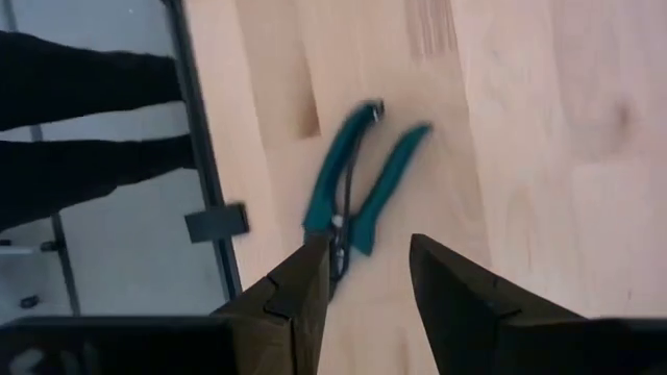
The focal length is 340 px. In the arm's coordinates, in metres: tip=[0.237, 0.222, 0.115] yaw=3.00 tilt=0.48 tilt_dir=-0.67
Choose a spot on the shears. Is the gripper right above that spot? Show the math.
Shears: pixel (387, 182)
Going straight down, the gripper lands at: (426, 199)
Offset right in the picture ≈ -0.020 m
Offset up in the picture ≈ 0.011 m
Picture right, in the arm's axes = (cos(yaw), sin(yaw)) = (cos(3.00), sin(3.00)) = (-0.990, 0.141)
Picture up, in the arm's axes = (-sin(yaw), cos(yaw)) = (-0.141, -0.990)
Move = offset right × picture right + offset up × picture up = -0.020 × (-0.990, 0.141) + 0.011 × (-0.141, -0.990) = (0.018, -0.014) m
Goal = tip + move = (0.237, 0.222) + (0.018, -0.014) = (0.255, 0.208) m
Length of the move = √(0.018² + (-0.014)²) = 0.023 m
Lined up (within 0.02 m)? 0.023 ≥ 0.02, so no
